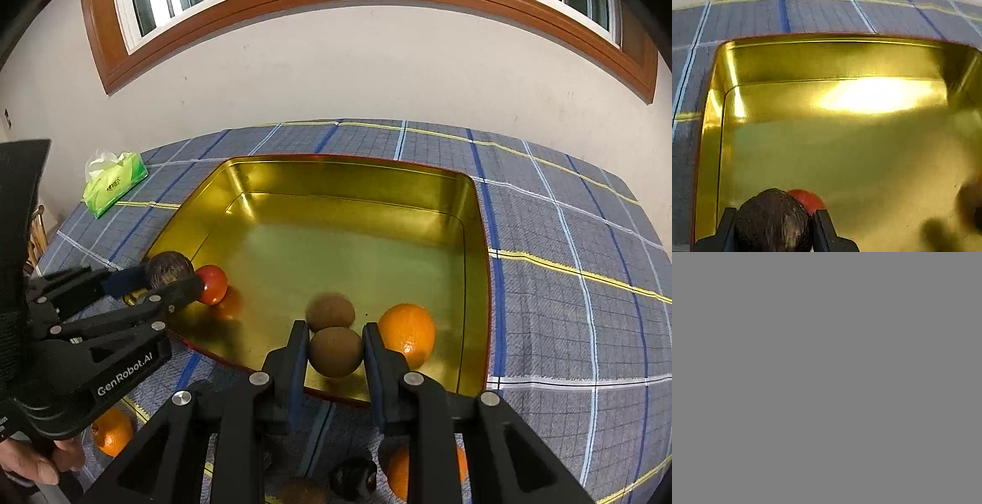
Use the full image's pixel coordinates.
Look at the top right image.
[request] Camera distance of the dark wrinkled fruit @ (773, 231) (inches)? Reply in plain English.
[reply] The z-distance from the camera to the dark wrinkled fruit @ (773, 231) is 3.8 in.
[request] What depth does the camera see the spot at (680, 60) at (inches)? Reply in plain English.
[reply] The camera is separated from the spot at (680, 60) by 9.6 in.
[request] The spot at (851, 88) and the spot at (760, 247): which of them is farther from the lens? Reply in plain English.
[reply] Out of the spot at (851, 88) and the spot at (760, 247), the one further from the camera is the spot at (851, 88).
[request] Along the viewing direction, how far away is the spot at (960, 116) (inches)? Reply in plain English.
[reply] The image puts the spot at (960, 116) at a depth of 9.1 in.
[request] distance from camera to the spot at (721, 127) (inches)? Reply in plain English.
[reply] The camera sees the spot at (721, 127) at a depth of 7.4 in.
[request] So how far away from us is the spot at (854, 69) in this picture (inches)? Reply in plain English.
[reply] The estimated depth of the spot at (854, 69) from the camera is 9.0 in.
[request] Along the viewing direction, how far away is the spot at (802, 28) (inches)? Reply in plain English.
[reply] From the viewpoint of this photo, the spot at (802, 28) is 11.5 in away.
